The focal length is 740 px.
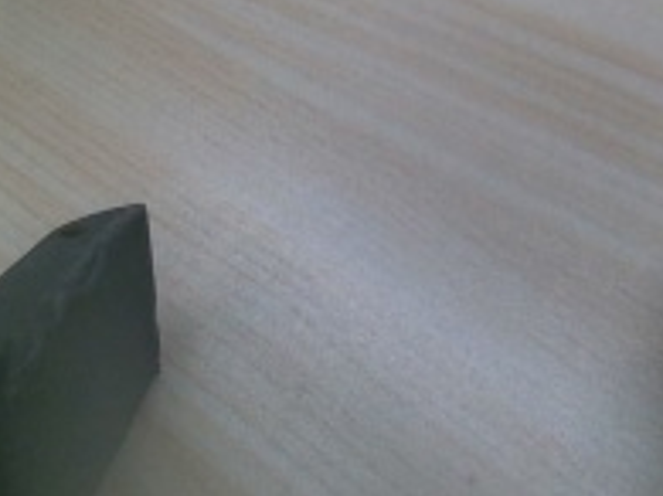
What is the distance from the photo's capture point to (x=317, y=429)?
0.102 metres

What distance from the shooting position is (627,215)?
118 mm

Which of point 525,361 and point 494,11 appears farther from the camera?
point 494,11

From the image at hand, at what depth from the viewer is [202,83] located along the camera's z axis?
0.431ft

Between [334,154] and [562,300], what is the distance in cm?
4.4

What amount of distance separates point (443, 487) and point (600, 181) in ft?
0.185

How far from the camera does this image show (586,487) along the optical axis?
0.323ft

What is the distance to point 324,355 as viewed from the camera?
0.353ft

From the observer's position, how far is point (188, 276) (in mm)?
114

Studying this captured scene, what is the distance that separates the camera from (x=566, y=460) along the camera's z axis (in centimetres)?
10.0

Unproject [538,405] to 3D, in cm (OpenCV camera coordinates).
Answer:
(2.9, 2.2, 10.4)

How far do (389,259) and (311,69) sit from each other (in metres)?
0.040

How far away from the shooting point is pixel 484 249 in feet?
0.378

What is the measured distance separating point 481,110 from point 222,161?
0.149ft

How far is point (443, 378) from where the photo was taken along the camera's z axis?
0.347ft

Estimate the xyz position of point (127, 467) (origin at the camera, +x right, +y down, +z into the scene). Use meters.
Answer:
(-0.026, 0.028, 0.100)

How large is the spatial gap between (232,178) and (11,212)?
1.37 inches

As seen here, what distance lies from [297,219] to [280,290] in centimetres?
1.3

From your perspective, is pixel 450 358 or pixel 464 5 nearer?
pixel 450 358

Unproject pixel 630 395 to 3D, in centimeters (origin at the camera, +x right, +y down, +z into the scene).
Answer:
(4.3, 2.1, 10.4)
